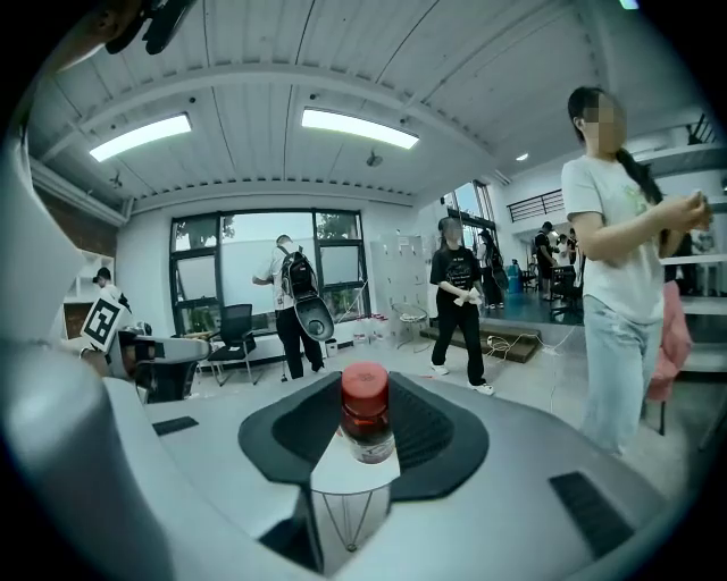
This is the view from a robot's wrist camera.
I need to know which of the spot at 318,278 and the spot at 242,158 is farther from the camera. Answer in a sentence.
The spot at 318,278 is more distant.

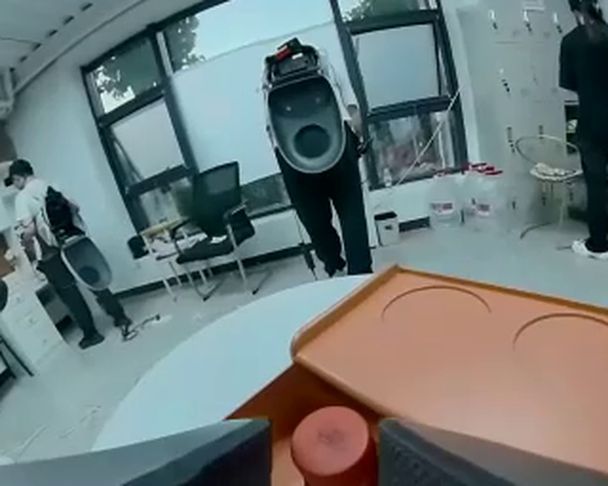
I need to know which of the flat orange box at 529,365 and the spot at 504,213 is farther from the camera. Answer in a sentence.
The spot at 504,213 is more distant.

